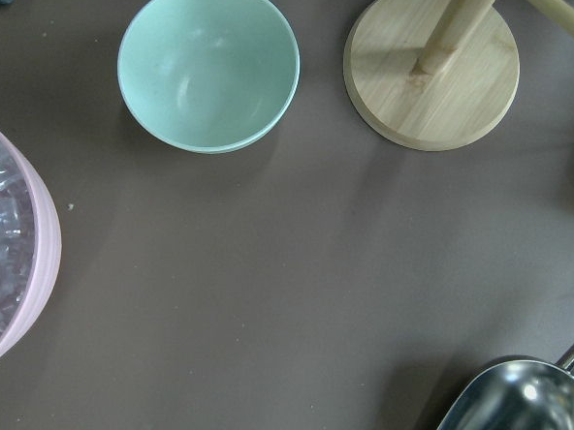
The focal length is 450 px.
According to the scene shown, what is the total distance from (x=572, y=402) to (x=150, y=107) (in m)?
0.39

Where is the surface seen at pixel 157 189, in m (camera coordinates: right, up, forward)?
(-0.109, 0.022, 0.379)

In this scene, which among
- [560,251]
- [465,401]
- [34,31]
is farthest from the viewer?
[34,31]

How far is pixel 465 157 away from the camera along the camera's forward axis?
38.3cm

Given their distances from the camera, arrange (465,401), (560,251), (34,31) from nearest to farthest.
(465,401), (560,251), (34,31)

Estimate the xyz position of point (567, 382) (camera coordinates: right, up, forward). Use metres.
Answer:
(0.206, -0.123, 0.326)

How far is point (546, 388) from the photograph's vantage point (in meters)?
0.33

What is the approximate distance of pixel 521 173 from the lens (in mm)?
381

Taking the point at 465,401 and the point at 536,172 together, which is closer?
the point at 465,401

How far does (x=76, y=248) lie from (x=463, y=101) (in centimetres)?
34.7

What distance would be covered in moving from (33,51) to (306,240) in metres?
0.29

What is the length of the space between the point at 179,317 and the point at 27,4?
311mm

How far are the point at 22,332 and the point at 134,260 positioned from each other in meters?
0.10

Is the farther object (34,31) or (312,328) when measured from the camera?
(34,31)

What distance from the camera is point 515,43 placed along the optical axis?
1.268 feet

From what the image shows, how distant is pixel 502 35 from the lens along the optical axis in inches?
15.25

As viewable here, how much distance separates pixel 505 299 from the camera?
36.6 centimetres

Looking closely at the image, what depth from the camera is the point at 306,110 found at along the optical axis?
0.39 meters

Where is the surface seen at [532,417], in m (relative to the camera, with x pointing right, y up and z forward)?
(0.184, -0.153, 0.333)

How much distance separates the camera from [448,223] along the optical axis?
37.5 cm

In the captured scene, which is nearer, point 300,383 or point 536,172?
point 300,383

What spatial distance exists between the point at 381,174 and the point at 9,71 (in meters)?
0.34

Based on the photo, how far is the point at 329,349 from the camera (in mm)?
360
